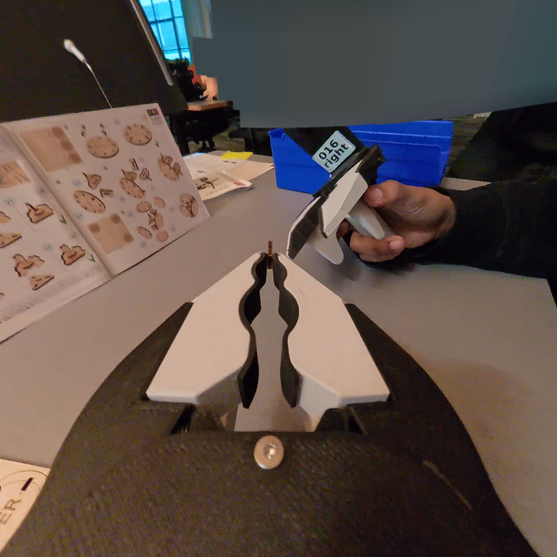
| farther one between pixel (442, 365) and pixel (106, 219) | pixel (106, 219) |
| which farther pixel (30, 488) or pixel (552, 234) | pixel (552, 234) |
| distance from pixel (552, 234) to pixel (526, 292) (centimeters) | 6.6 |
| depth margin pixel (526, 292) over pixel (199, 339) (centimeters) | 19.1 |
| pixel (2, 515) camera depth (centimeters) | 13.5 |
